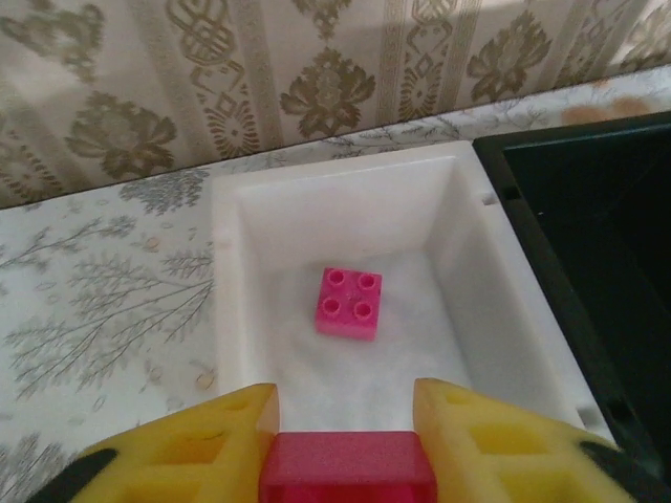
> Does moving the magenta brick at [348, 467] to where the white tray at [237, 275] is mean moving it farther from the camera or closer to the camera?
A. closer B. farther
B.
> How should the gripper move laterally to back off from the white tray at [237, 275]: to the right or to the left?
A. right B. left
A.
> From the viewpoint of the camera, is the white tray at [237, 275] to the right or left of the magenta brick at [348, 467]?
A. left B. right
A.
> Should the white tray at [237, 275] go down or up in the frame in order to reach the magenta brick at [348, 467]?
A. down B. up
A.
